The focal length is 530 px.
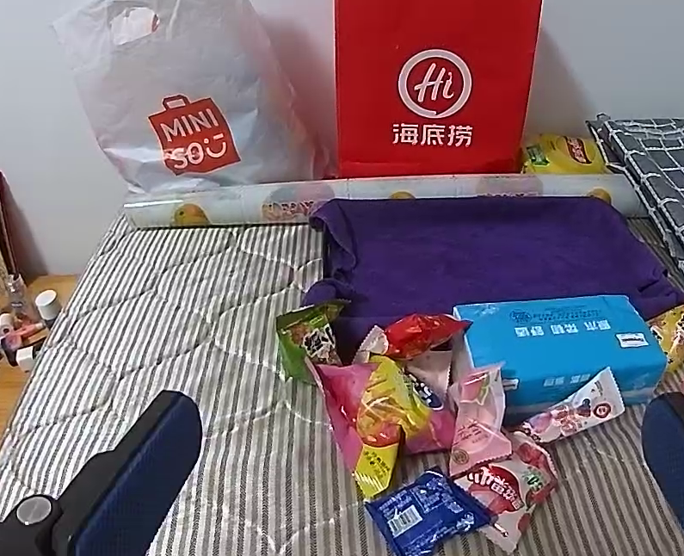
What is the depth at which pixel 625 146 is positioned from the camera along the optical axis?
1.881 ft

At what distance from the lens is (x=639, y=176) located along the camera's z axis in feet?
1.803

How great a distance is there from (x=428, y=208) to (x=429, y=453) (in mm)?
311

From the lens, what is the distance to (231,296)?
51.9 cm

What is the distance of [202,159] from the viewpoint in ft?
1.933

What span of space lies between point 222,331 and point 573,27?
0.599 meters

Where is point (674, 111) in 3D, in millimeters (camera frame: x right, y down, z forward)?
(521, -263, 688)

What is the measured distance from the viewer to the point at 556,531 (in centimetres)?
30.0

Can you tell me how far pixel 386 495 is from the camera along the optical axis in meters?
0.322

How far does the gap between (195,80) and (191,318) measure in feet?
0.813

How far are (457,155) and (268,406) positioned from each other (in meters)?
0.386

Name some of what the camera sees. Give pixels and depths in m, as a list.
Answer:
- blue packet (428, 517): 0.301 m
- roll (381, 194): 0.590 m
- red paper bag (437, 78): 0.566 m
- purple cloth (484, 255): 0.549 m
- blue tissue pack (557, 349): 0.357 m
- white plastic bag (175, 95): 0.537 m

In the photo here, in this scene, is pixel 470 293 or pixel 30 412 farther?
pixel 470 293

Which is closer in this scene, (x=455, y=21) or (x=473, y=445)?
(x=473, y=445)

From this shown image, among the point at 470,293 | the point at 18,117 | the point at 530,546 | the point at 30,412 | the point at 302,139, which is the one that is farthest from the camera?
the point at 18,117

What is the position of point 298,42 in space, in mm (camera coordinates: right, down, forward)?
(-64, -307, 648)

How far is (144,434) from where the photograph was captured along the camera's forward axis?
93 millimetres

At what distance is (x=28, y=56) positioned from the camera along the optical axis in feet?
2.091
